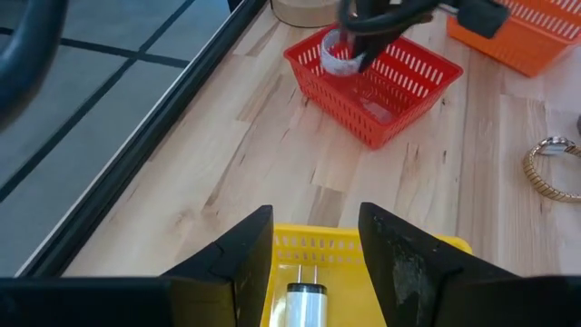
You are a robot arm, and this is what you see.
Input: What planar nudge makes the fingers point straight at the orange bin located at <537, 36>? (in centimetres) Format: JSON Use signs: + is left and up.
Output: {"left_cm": -24.5, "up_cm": 7.9}
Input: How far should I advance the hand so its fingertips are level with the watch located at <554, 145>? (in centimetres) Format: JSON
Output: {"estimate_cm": 17.7}
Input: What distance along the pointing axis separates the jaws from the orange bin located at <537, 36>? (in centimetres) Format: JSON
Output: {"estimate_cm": 23.5}
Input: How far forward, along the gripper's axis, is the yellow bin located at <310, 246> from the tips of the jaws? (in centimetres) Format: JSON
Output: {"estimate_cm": 9.5}
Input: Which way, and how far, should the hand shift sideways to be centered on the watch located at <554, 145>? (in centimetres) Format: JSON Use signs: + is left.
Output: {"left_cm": -24.4}
